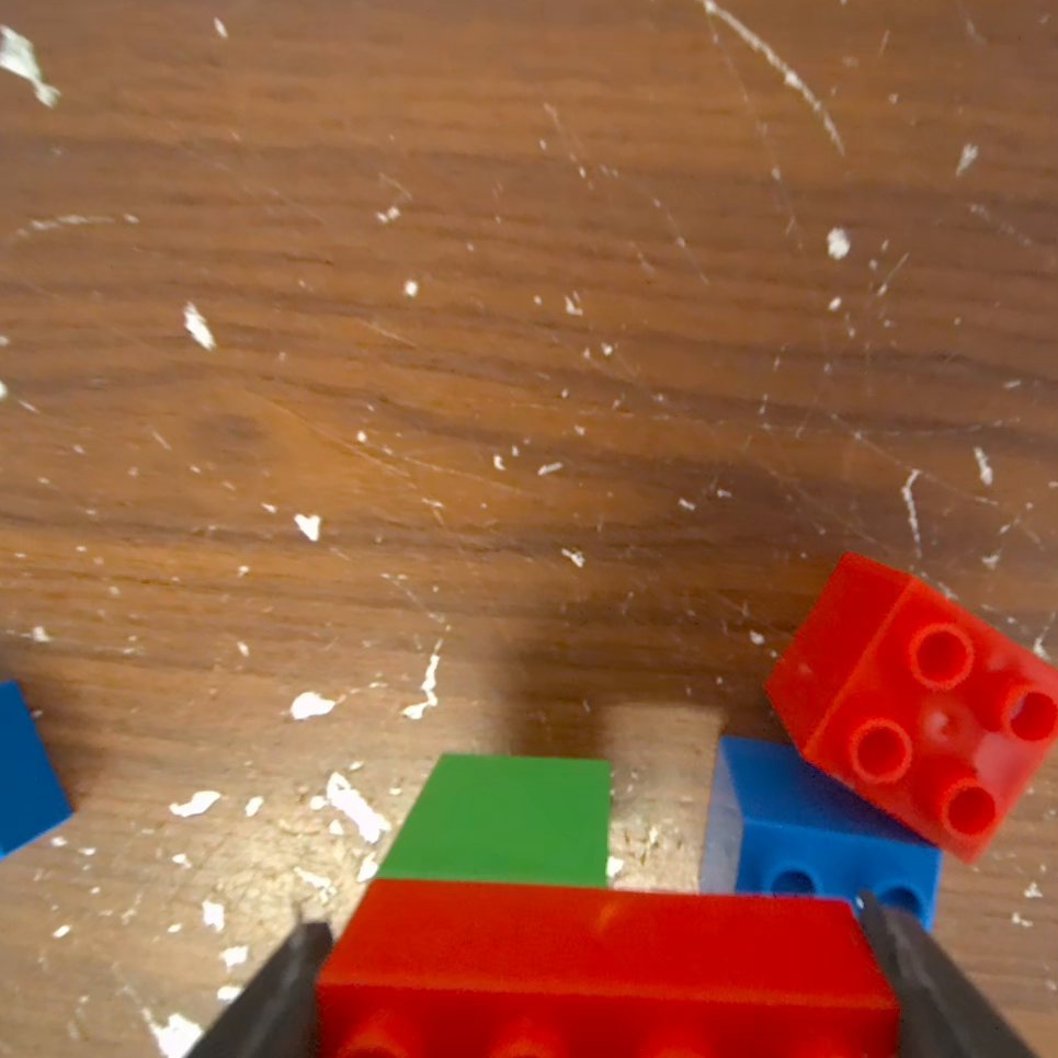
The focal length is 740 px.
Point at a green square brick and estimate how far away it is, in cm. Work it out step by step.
Pixel: (511, 817)
Opposite edges: (408, 816), (607, 824)
Size in pixels = sqrt((607 - 408)^2 + (824 - 816)^2) = 199 px
Real size ≈ 3.1 cm
Distance from the camera = focal length * real size / size in pixels = 740 * 3.1 / 199 = 11.5 cm
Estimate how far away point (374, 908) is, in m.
0.089
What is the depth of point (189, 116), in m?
0.151
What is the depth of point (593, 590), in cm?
15.3
